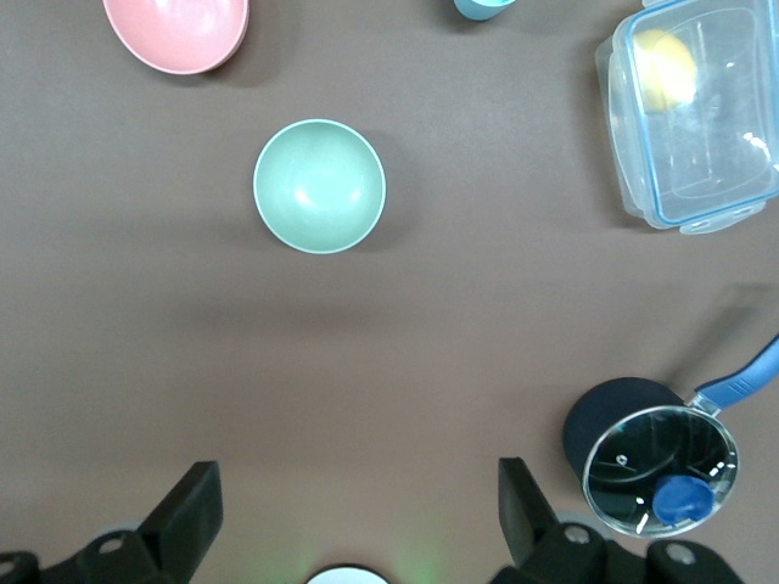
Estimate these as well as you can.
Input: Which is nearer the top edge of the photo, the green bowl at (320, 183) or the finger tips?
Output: The green bowl at (320, 183)
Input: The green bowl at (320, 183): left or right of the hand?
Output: Left
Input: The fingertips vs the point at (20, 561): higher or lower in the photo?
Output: Higher
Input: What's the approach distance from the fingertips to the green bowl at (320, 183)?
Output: Approx. 380 mm
